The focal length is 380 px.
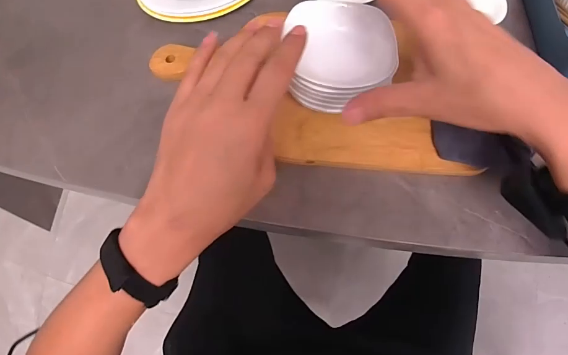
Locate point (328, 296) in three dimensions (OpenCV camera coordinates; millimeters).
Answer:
(146, 399, 1229)

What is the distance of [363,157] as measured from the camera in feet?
1.140

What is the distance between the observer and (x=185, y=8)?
1.369ft

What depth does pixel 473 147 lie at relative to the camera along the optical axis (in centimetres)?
32.2

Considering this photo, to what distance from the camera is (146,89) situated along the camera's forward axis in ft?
1.276

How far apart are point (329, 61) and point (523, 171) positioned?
187mm

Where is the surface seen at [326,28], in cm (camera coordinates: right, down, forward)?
(3.8, -13.2, 31.9)

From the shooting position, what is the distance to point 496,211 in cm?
33.5

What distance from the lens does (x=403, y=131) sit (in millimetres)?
349

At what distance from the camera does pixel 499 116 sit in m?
0.199

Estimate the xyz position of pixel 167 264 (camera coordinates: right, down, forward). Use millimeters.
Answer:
(-84, 63, 261)

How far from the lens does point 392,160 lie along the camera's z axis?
1.138 feet

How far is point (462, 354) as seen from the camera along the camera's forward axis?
0.508 metres
